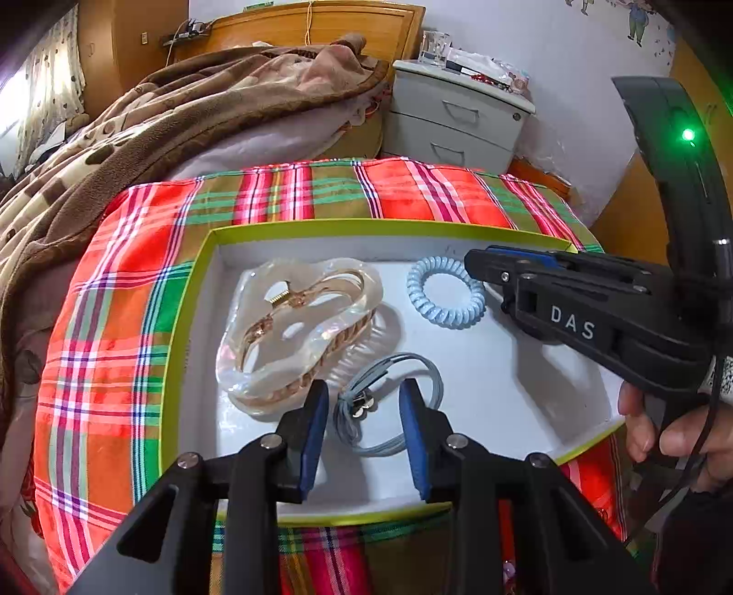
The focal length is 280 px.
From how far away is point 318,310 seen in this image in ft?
0.522

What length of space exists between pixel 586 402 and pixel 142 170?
54.0 cm

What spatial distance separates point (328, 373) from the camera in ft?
0.457

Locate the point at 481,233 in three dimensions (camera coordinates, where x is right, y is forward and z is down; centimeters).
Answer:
(8.3, 17.8, -5.7)

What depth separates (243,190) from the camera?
218 mm

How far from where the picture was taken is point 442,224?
0.560ft

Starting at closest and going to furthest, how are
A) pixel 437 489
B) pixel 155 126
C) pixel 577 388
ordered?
pixel 437 489
pixel 577 388
pixel 155 126

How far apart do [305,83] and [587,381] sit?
30.84 inches

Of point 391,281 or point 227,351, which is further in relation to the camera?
point 391,281

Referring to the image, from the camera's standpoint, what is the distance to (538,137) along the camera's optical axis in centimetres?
73.4

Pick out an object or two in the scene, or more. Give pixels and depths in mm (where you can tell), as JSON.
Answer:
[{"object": "shallow white tray", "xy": [503, 411], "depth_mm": 137}, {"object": "grey cord hair tie", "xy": [390, 402]}, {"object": "bright plaid cloth", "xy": [114, 320]}, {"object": "pale blue spiral hair tie", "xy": [447, 292]}]

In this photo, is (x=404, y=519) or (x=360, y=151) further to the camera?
(x=360, y=151)

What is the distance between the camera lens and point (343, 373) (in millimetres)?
140

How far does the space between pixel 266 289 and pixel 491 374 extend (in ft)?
0.423

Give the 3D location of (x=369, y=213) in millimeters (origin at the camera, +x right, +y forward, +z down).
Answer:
(5, 201, -76)

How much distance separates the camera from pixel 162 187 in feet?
0.679

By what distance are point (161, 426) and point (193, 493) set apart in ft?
0.158

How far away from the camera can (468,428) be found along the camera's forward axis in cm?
13.0
